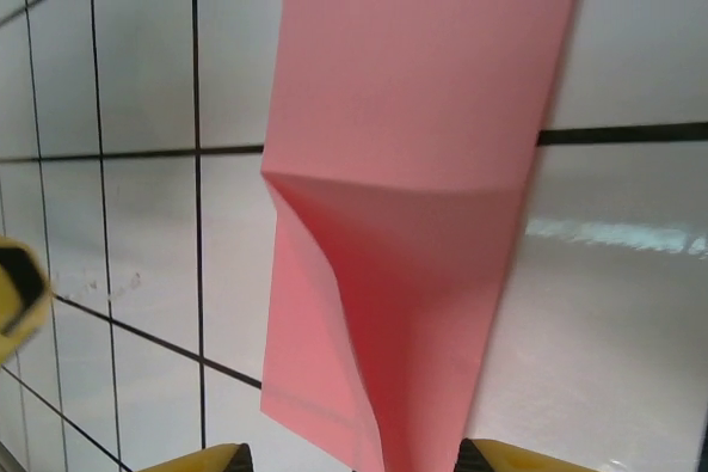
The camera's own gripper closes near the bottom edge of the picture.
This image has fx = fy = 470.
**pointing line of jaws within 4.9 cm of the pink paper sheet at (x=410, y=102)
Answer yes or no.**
No

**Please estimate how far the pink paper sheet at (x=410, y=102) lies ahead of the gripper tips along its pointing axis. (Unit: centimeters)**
8.6

